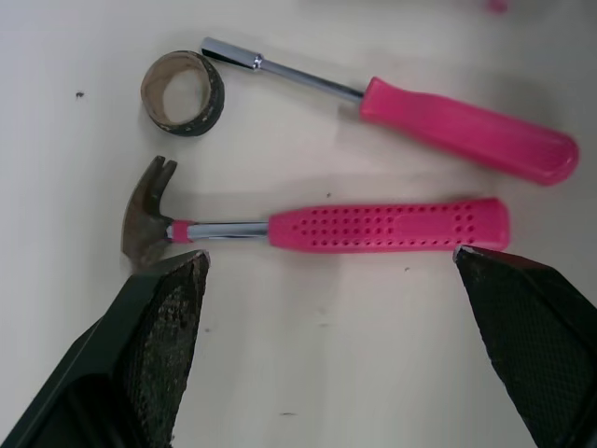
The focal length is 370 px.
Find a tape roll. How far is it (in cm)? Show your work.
Location: (174, 63)
Edge pixels: (153, 63), (214, 124)
Size in pixels = √((214 - 153)² + (124 - 63)²) = 86 px
True size ≈ 4.2 cm
Depth = focal length × true size / size in pixels = 370 × 4.2 / 86 = 18.1 cm
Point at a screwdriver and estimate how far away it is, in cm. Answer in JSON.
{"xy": [525, 149], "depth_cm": 13.7}
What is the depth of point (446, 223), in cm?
14.4
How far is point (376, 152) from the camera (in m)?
0.160
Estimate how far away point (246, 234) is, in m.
0.166
